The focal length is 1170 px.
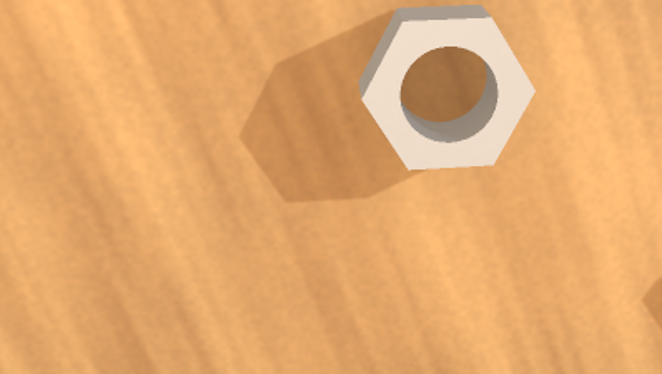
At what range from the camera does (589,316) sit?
4.45 inches

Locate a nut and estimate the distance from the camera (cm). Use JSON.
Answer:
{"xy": [458, 133], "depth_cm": 10.2}

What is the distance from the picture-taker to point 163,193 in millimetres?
108

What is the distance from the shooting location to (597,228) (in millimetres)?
110

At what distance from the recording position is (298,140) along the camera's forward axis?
0.351 ft

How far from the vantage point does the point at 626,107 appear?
10.6 centimetres

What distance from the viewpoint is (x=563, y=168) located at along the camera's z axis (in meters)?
0.108

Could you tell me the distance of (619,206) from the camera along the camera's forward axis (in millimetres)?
110

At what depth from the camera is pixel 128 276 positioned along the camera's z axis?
111 mm
